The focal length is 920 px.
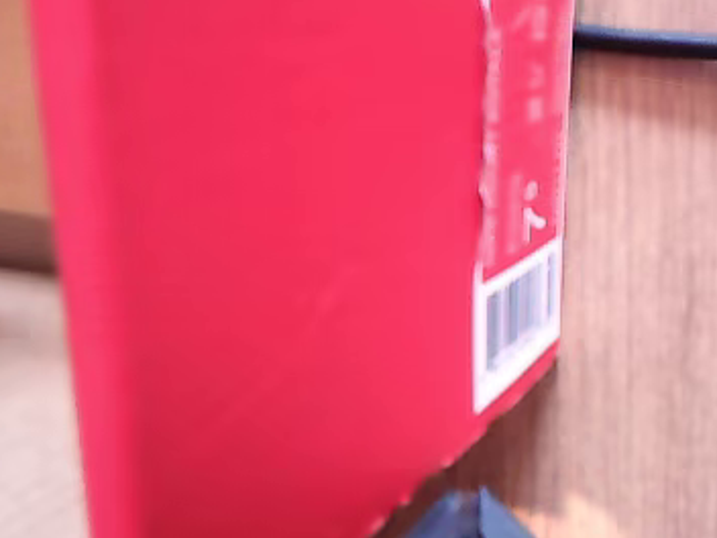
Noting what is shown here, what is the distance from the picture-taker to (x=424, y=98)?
10.9 centimetres

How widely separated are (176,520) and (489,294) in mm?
68

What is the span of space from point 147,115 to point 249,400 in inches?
1.09

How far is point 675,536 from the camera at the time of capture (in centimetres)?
16.9

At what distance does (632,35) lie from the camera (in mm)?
158

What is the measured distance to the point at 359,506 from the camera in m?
0.106

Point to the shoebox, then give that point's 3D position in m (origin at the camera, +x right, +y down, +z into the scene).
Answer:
(302, 225), at (-0.005, -0.004, 0.090)

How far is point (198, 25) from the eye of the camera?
75 mm

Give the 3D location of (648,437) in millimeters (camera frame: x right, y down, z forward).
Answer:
(55, 32, 169)

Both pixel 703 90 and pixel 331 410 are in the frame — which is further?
pixel 703 90

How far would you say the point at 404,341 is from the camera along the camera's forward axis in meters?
0.111

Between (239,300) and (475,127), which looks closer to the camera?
(239,300)

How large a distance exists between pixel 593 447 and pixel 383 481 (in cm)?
7.8

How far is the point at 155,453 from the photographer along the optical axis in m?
0.076

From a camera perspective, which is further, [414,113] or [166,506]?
[414,113]

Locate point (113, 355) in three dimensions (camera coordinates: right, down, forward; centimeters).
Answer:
(-1.9, 0.7, 7.2)

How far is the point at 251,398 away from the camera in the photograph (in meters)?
0.086

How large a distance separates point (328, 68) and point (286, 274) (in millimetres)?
20
